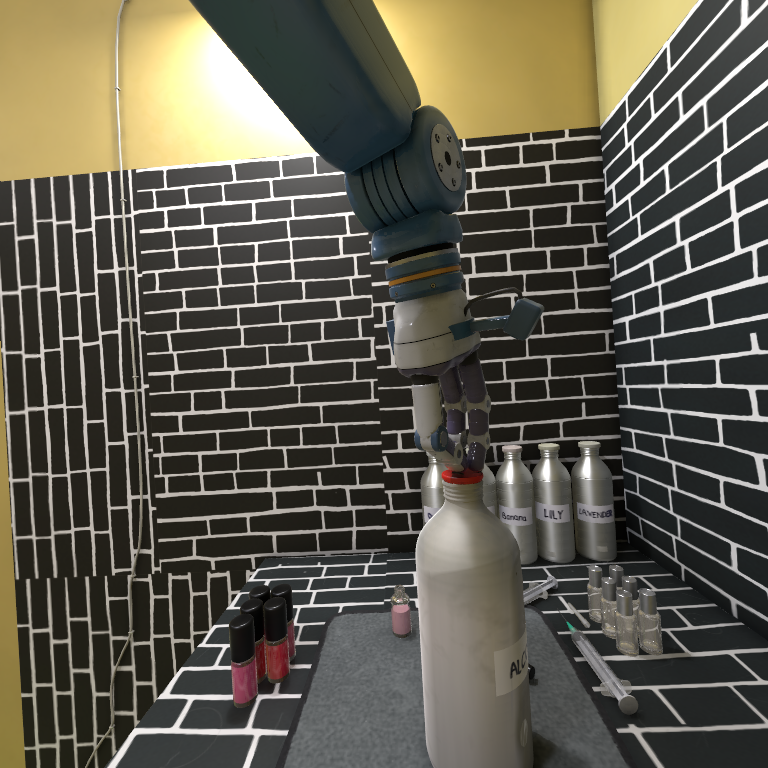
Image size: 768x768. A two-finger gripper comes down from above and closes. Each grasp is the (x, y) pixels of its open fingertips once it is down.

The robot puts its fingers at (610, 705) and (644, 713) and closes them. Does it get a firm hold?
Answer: Yes

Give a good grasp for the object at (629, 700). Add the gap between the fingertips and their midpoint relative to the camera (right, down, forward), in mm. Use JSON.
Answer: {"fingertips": [[600, 711], [654, 708]], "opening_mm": 52, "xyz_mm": [240, 321, 349]}

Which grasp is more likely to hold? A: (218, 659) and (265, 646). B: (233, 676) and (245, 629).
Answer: A

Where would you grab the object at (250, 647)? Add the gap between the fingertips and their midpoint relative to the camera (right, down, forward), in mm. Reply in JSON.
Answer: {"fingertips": [[219, 655], [265, 640]], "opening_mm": 47, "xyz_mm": [-156, 292, 393]}

